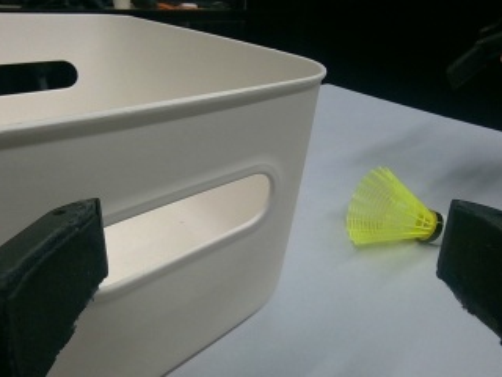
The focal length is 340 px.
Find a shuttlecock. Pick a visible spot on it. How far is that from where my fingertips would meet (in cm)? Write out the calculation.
Where the fingertips would meet: at (270, 211), depth ≈ 11.4 cm
Shuttlecock: at (389, 211), depth ≈ 26.9 cm
Ahead = object depth − fingertip depth = 26.9 − 11.4 = 15.5 cm
Right of the fingertips ≈ 10.7 cm
Down from the fingertips ≈ 1.0 cm
Distance = √(ahead² + right² + down²) = √(15.5² + 10.7² + 1.0²) = 18.9 cm
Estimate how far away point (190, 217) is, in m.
0.295
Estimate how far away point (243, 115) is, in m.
0.129
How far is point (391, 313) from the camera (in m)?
0.226
